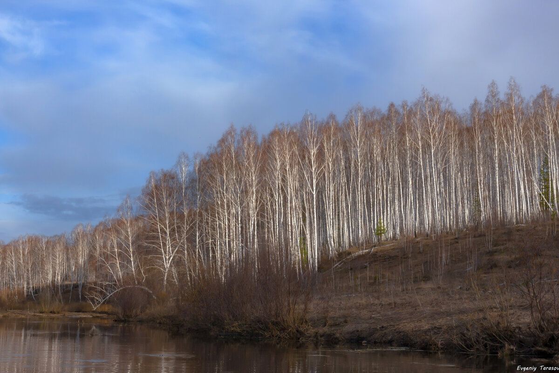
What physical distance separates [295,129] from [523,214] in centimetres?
2043

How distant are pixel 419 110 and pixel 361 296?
22.5 metres

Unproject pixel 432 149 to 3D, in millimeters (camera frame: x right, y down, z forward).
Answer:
(12806, -3109, 38688)

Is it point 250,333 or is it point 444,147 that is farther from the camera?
point 444,147

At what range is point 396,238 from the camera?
4122 cm

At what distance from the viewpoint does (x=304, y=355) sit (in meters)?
15.1

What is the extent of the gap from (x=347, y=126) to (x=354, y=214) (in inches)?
356

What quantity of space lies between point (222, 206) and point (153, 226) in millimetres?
9104

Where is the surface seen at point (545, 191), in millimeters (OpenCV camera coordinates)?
(27443, 505, 47594)

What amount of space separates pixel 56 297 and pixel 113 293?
75.8 feet

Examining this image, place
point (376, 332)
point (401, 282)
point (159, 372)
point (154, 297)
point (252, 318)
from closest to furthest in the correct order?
point (159, 372), point (376, 332), point (252, 318), point (401, 282), point (154, 297)

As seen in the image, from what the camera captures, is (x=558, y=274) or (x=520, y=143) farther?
(x=520, y=143)

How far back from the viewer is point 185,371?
11.8 m

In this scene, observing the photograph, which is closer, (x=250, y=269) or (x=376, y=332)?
(x=376, y=332)

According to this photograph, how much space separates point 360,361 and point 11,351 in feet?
40.5

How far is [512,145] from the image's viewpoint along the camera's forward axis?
39.9 metres

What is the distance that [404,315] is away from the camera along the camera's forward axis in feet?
62.7

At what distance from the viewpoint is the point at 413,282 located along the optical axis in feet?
91.9

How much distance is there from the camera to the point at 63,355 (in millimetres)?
15367

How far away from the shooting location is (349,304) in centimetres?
2336

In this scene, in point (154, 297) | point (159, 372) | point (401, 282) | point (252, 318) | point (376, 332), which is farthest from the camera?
point (154, 297)

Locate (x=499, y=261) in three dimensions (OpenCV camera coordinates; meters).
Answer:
(12.87, 4.40, 26.95)

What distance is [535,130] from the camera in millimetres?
43812
